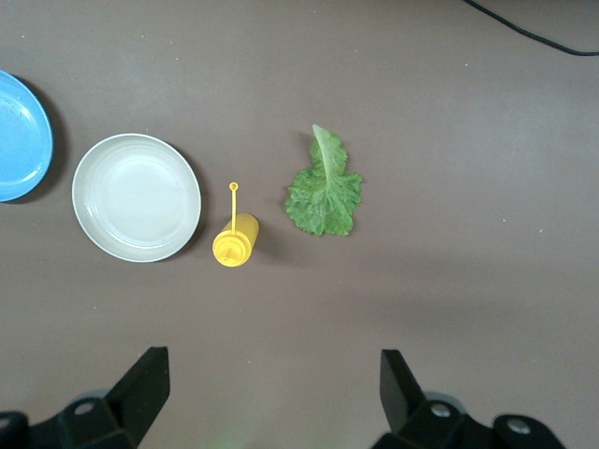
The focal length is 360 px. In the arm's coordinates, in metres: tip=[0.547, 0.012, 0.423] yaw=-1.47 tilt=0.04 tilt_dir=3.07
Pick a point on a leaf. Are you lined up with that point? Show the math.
Leaf: at (325, 194)
Spot straight below the gripper: (294, 221)
Error right in the image ≈ 0.048 m
Error up in the image ≈ 0.044 m
Image right, in the arm's axes = (cos(yaw), sin(yaw)) = (cos(-1.47), sin(-1.47)) = (0.101, -0.995)
Image up, in the arm's axes = (-sin(yaw), cos(yaw)) = (0.995, 0.101)
Move = error right × image right + error up × image up = 0.048 × (0.101, -0.995) + 0.044 × (0.995, 0.101) = (0.049, -0.043) m
Target = tip + move = (0.547, 0.012) + (0.049, -0.043) = (0.596, -0.031) m
Distance to move = √(0.049² + (-0.043)²) = 0.065 m
Lined up (within 0.02 m)? 0.065 ≥ 0.02, so no
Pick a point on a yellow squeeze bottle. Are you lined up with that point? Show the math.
Yellow squeeze bottle: at (234, 243)
Spot straight below the gripper: (294, 221)
Error right in the image ≈ -0.070 m
Error up in the image ≈ -0.005 m
Image right, in the arm's axes = (cos(yaw), sin(yaw)) = (cos(-1.47), sin(-1.47)) = (0.101, -0.995)
Image up, in the arm's axes = (-sin(yaw), cos(yaw)) = (0.995, 0.101)
Move = error right × image right + error up × image up = -0.070 × (0.101, -0.995) + (-0.005) × (0.995, 0.101) = (-0.012, 0.069) m
Target = tip + move = (0.547, 0.012) + (-0.012, 0.069) = (0.535, 0.081) m
Distance to move = √((-0.012)² + 0.069²) = 0.070 m
Lined up (within 0.02 m)? 0.070 ≥ 0.02, so no
